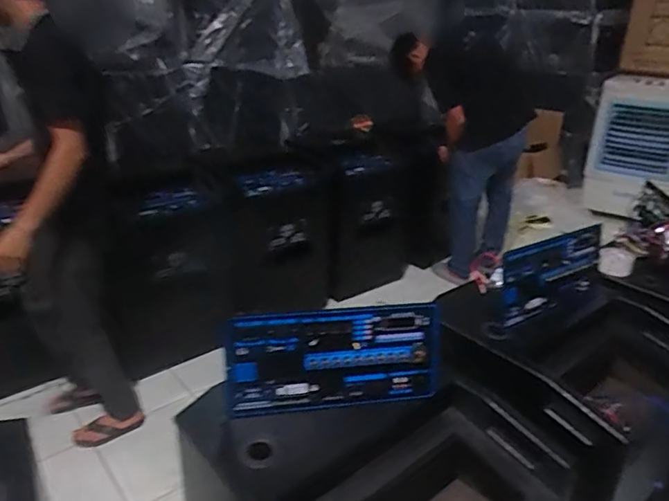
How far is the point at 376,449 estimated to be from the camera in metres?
0.943

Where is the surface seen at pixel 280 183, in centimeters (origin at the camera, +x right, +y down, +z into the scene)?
(-23.1, -28.7, 229.4)

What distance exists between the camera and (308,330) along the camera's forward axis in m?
0.905

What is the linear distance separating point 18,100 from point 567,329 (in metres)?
1.937

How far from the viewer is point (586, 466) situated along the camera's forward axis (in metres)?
0.947

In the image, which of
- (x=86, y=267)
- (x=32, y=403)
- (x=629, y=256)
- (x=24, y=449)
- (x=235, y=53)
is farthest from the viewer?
(x=235, y=53)

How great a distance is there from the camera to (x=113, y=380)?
2060 mm

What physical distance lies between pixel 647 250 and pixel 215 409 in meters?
1.255

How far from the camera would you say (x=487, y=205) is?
9.196ft

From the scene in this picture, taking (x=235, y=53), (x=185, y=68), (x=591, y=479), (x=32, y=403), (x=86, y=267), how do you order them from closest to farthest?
(x=591, y=479), (x=86, y=267), (x=32, y=403), (x=185, y=68), (x=235, y=53)

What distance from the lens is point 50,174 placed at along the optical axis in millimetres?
1391

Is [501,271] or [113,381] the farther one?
[113,381]

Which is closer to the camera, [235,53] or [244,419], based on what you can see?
[244,419]

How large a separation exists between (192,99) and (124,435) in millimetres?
1346

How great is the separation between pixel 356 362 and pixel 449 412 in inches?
9.15

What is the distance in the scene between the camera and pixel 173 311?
204.8 centimetres

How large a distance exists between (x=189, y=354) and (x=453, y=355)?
1.304m

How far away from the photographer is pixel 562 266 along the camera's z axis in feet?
4.100

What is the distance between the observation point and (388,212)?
2674mm

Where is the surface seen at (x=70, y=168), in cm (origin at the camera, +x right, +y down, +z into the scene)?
(-66.8, -20.8, 136.6)

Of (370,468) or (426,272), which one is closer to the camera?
(370,468)

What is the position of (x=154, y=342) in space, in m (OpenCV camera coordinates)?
(-0.675, 0.345, 2.031)

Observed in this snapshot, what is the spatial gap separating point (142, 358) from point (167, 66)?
1.152 m
